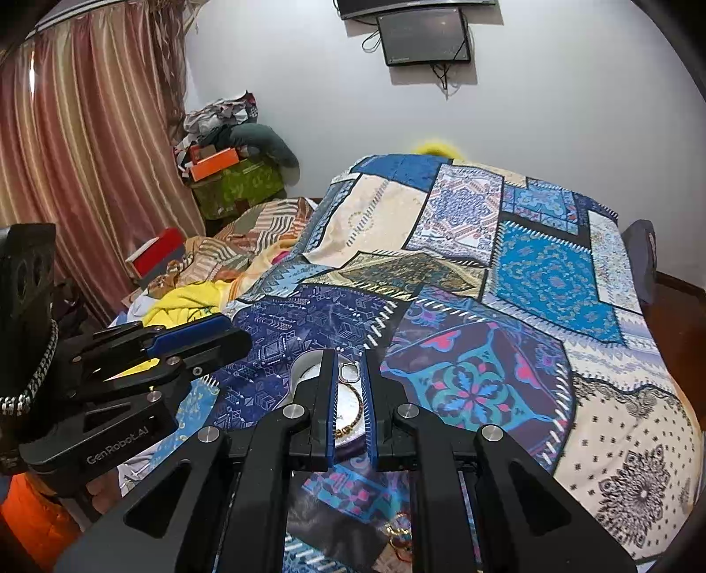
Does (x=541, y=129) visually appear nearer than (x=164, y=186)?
Yes

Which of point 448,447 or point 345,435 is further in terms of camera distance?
point 345,435

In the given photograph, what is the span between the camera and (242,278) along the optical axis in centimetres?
54.0

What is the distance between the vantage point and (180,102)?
141.0 cm

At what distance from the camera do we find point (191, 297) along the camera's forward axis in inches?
19.21

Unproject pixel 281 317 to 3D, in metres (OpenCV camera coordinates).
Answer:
(-0.074, 0.031, 0.317)

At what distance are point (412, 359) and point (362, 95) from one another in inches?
55.05

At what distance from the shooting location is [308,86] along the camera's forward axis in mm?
1207

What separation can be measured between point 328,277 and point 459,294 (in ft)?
0.597

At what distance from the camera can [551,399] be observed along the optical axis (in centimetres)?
17.7

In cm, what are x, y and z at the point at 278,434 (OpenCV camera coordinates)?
(-1.8, 3.9, 6.6)

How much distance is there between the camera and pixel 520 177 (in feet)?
1.820

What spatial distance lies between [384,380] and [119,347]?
0.152 meters

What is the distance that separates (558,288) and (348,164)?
53.76 inches

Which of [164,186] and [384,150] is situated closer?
[384,150]

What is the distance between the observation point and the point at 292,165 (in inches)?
62.65

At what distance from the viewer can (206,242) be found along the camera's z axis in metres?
0.928
